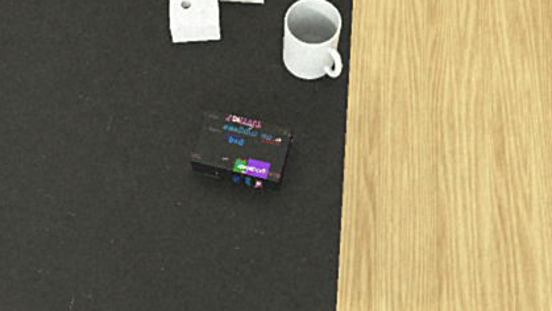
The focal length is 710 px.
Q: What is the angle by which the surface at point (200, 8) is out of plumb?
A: 90 degrees
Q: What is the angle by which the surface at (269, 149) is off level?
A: 0 degrees
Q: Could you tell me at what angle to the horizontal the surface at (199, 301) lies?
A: 0 degrees
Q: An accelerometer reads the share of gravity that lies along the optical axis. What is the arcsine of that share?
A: 68 degrees
